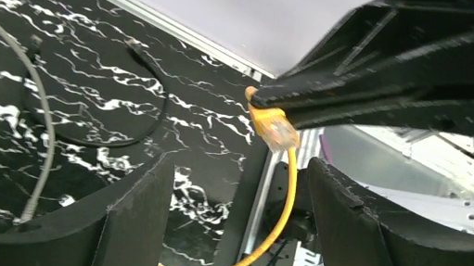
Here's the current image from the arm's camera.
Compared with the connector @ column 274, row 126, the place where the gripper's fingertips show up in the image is lower.
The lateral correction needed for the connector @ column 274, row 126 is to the right.
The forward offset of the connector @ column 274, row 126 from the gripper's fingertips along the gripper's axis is 1.6 cm.
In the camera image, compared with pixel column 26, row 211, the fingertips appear higher.
